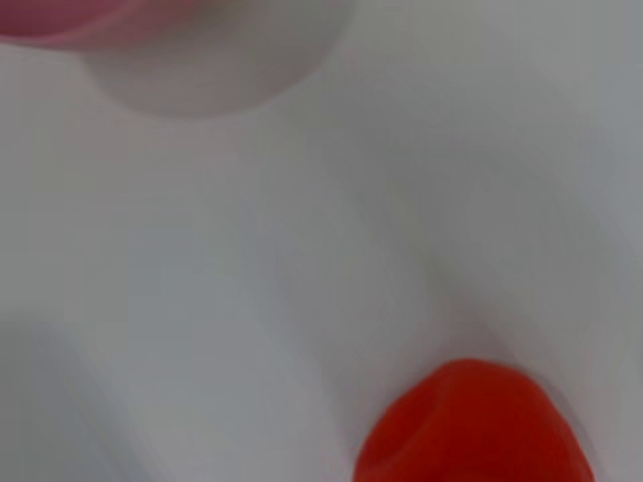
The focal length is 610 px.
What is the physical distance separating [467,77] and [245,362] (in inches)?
6.06

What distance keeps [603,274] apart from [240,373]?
0.155m

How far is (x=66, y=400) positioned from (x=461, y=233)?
7.60 inches

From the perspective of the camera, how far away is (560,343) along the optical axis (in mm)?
244

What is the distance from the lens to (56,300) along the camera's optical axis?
28.3cm

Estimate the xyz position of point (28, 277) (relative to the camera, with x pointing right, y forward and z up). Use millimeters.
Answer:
(-139, 286, -16)

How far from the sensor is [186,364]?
0.888 ft

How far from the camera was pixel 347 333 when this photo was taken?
262 millimetres

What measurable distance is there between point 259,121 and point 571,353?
0.165 metres

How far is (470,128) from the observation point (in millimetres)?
255

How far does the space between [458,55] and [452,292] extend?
0.100 meters

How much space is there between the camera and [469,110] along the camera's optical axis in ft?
0.838

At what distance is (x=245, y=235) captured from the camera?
0.272 metres

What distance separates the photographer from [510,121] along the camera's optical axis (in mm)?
252

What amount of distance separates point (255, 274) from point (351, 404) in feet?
0.229

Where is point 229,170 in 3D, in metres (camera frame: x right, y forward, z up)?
(-0.045, 0.276, 0.033)

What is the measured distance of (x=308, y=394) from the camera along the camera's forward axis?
0.861ft

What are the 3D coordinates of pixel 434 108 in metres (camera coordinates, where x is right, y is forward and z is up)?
(0.045, 0.258, 0.057)
